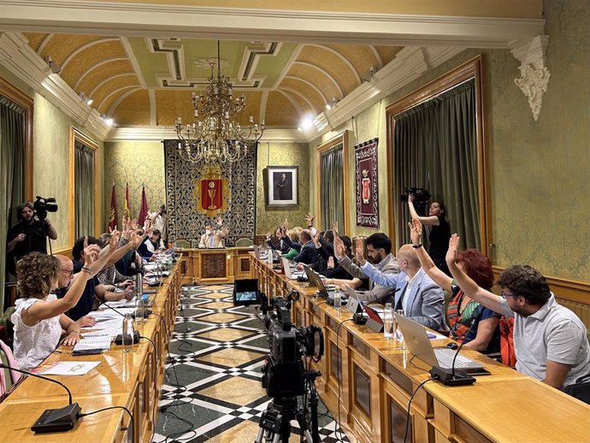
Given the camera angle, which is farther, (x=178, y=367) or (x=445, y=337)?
(x=178, y=367)

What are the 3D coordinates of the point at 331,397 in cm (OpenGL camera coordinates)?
(29, -139, -390)

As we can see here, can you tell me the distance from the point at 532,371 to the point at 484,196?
3.01m

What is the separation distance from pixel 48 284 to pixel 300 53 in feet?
23.0

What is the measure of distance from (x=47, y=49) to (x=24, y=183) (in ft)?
6.02

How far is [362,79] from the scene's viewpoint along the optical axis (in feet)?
25.3

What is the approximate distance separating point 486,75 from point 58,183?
6.55m

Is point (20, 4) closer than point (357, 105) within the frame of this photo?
Yes

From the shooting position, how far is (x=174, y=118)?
40.8 feet

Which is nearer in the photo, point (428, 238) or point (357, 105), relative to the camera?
point (428, 238)

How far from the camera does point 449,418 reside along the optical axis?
74.1 inches

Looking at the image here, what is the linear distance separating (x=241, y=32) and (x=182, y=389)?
3.17 m

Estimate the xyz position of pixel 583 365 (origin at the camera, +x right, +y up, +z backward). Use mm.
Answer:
(1278, -638, -2184)

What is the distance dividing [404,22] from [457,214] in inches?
90.6

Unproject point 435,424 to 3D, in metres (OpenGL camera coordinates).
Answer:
(0.57, -0.83, -2.01)

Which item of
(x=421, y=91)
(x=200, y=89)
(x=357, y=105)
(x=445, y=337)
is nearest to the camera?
(x=445, y=337)

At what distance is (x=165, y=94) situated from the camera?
11977mm

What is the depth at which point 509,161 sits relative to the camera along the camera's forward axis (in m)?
4.74

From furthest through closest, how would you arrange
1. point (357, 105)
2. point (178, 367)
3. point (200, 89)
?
point (200, 89), point (357, 105), point (178, 367)

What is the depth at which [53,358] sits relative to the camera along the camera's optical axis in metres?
2.66

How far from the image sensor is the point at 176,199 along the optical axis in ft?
40.4

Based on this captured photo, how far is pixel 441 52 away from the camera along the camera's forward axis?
5.78 meters

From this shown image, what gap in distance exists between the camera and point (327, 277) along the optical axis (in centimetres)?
613
